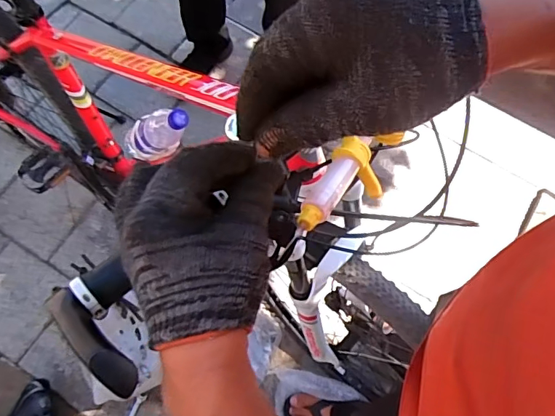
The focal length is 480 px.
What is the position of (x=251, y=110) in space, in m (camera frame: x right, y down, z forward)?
(-0.015, -0.054, 0.264)

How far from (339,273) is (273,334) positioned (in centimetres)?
57.7

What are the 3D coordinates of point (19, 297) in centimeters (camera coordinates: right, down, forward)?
(-71.1, 24.7, 130.9)

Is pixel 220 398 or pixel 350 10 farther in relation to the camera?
pixel 220 398

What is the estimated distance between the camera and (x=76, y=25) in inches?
62.38

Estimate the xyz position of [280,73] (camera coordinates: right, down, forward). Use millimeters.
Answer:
(1, -69, 246)

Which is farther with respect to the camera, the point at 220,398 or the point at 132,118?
the point at 132,118

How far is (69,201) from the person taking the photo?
4.593 feet

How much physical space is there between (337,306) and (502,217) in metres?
0.823

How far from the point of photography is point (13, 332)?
128.0cm

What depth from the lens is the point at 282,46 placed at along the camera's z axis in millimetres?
240

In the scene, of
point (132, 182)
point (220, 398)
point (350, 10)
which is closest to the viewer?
point (350, 10)

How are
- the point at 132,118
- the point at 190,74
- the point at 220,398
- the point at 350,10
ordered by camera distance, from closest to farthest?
the point at 350,10
the point at 220,398
the point at 190,74
the point at 132,118

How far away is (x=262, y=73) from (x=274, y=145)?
4.3cm

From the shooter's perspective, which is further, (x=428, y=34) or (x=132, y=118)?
(x=132, y=118)

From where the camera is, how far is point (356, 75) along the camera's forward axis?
24.3 cm

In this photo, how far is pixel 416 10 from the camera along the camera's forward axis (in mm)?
231

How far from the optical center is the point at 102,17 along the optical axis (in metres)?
1.616

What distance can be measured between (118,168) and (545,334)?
3.190 ft

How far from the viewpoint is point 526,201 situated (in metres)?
1.492

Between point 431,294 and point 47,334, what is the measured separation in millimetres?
1071

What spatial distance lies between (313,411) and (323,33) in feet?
3.811

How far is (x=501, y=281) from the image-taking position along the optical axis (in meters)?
0.367
